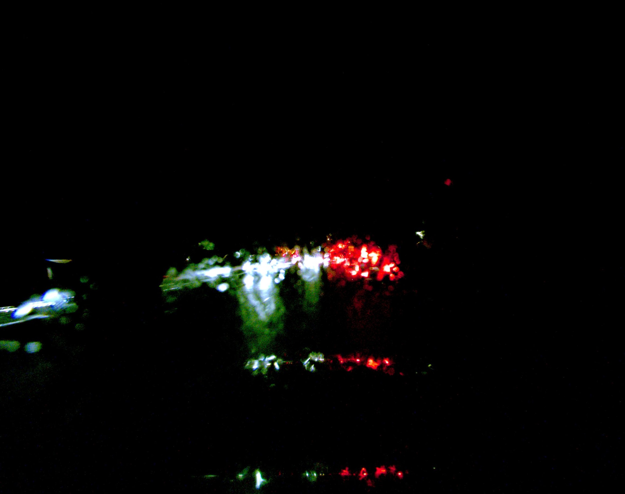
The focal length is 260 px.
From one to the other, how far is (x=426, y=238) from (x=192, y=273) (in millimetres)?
17247

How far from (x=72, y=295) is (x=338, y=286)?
9.89 m

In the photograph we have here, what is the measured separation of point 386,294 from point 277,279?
9.63 meters

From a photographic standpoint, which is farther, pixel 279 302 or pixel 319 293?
pixel 319 293

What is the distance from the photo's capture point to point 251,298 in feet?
32.8

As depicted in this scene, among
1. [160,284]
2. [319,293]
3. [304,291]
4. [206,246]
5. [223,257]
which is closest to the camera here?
[160,284]

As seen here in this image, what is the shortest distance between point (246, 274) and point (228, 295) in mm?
13244

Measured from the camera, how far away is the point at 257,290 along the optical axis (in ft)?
40.7

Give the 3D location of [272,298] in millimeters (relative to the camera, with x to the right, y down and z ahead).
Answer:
(-1480, 1922, 9894)

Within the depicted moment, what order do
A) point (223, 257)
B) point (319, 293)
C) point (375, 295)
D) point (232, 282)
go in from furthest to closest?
point (223, 257) → point (232, 282) → point (319, 293) → point (375, 295)

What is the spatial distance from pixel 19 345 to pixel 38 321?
0.64m

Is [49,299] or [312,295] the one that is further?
[312,295]

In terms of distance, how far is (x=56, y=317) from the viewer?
19.2 feet

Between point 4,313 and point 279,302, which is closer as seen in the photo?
point 4,313

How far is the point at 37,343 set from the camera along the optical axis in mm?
5204

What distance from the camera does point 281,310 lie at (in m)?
7.71

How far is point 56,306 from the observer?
19.2 ft

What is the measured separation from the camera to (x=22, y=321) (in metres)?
5.66

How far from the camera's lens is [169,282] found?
9497 mm

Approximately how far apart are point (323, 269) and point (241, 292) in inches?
1406

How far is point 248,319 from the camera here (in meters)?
6.69

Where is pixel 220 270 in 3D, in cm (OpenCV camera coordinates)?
(-705, 180, 2057)

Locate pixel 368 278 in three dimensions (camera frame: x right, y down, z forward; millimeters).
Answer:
(2758, 1508, 12651)
